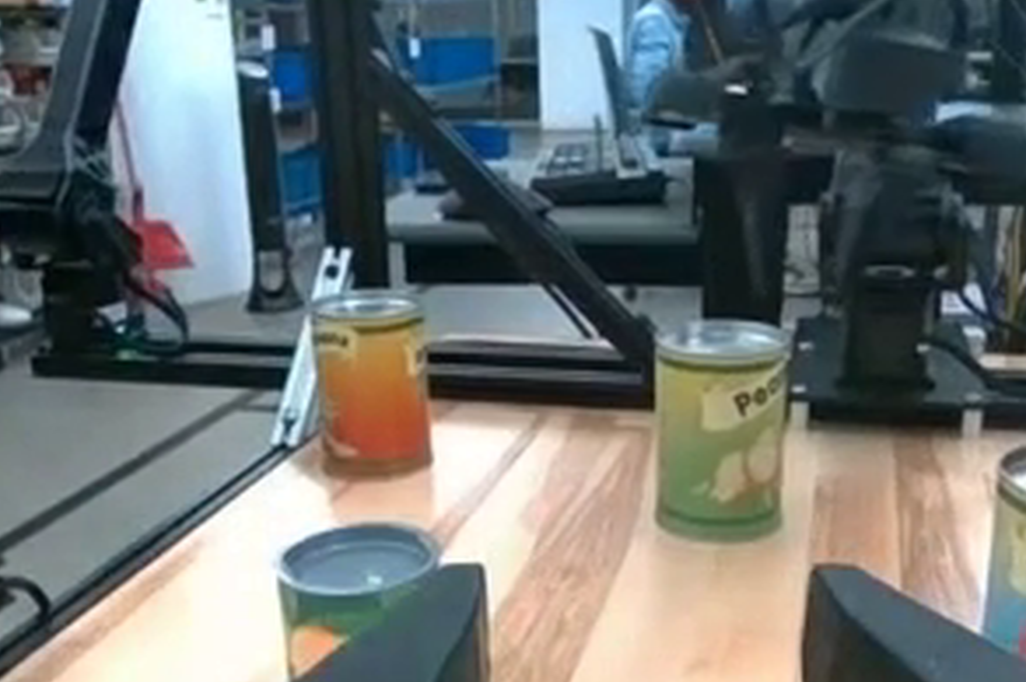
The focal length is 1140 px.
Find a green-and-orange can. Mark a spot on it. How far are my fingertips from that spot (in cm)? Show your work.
Where the fingertips would meet: pixel (654, 622), depth ~ 10.9 cm
Green-and-orange can: pixel (369, 327), depth ~ 64.8 cm
Forward = object depth - fingertip depth = 64.8 - 10.9 = 53.9 cm
Right of the fingertips ~ -11.0 cm
Down from the fingertips ~ -7.6 cm
Distance = sqrt(forward**2 + right**2 + down**2) = sqrt(53.9**2 + (-11.0)**2 + (-7.6)**2) = 55.5 cm
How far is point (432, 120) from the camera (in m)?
0.80
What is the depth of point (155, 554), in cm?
58.8
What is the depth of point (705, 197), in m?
1.16
